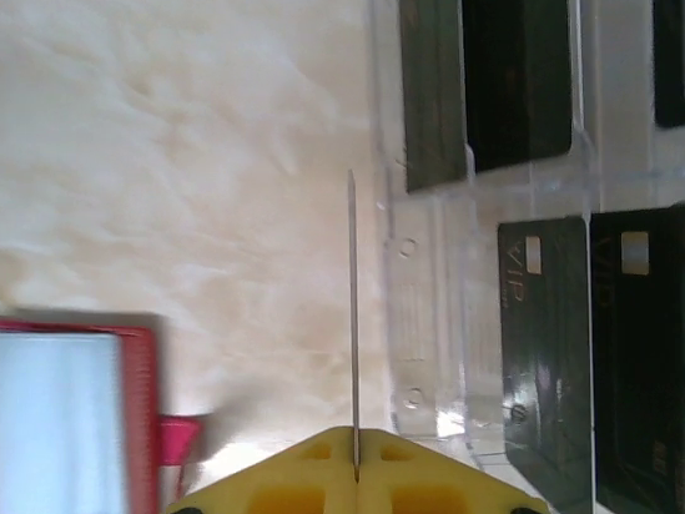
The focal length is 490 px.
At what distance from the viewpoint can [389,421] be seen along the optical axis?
0.204 meters

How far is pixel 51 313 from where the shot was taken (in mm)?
219

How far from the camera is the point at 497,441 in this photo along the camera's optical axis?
7.84 inches

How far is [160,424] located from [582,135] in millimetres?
199

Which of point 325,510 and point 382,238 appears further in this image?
point 382,238

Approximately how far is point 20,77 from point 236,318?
0.140 meters

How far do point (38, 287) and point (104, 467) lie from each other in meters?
0.085

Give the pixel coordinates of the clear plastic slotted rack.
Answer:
(412, 288)

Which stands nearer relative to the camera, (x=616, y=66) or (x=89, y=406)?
(x=616, y=66)

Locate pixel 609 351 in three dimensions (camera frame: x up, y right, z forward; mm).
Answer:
(-25, 72, 128)

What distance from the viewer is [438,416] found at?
0.660 feet

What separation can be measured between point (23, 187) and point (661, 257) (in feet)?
0.791

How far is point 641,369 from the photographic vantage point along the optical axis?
0.122 metres

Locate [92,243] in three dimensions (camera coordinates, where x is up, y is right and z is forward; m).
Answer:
(0.006, -0.108, 0.215)

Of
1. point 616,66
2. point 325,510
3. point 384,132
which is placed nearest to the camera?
point 325,510

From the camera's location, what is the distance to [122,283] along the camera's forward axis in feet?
0.702

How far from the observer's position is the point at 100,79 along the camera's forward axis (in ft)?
0.691

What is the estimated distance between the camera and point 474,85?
6.10 inches
